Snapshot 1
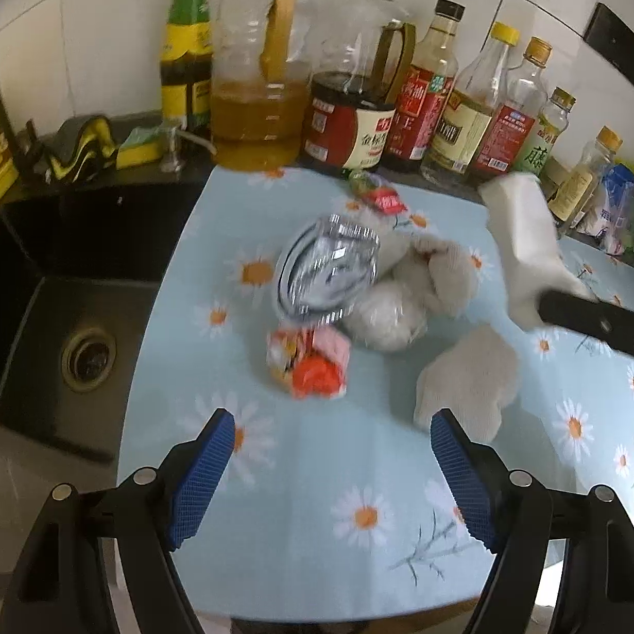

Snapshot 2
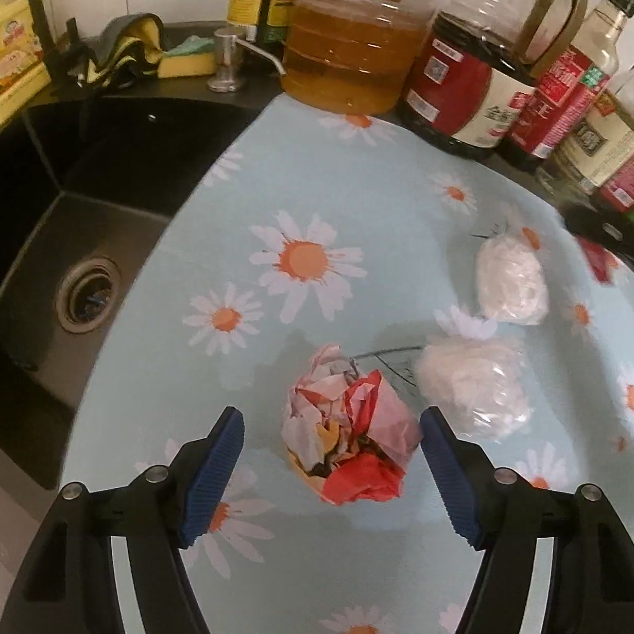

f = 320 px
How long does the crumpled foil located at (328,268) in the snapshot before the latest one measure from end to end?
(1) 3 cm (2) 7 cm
2
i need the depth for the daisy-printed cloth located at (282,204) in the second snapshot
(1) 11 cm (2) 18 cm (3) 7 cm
2
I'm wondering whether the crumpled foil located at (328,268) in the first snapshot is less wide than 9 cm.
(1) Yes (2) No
1
